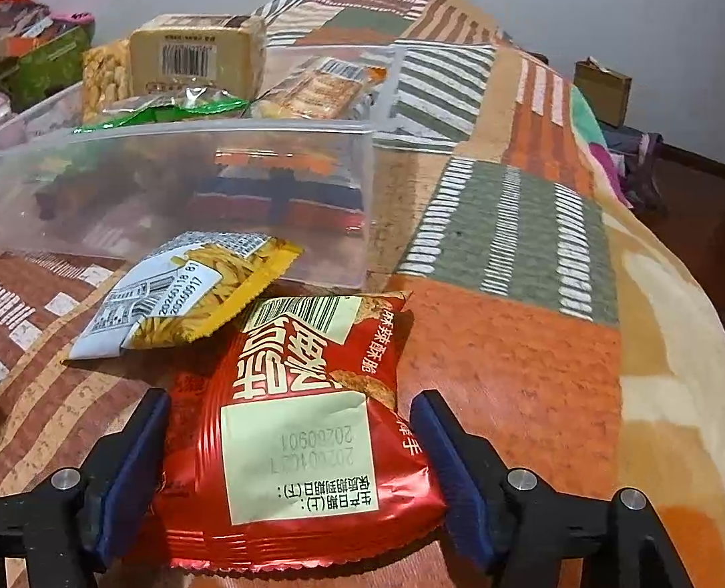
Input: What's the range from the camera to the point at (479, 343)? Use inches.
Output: 5.7 in
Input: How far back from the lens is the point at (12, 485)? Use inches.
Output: 3.6 in
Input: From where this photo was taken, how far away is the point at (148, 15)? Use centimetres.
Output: 126.2 cm
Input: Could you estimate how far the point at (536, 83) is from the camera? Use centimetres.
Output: 38.8 cm
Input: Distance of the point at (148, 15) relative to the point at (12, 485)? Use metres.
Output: 1.861 m
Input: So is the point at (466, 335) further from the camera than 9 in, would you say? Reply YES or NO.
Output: NO
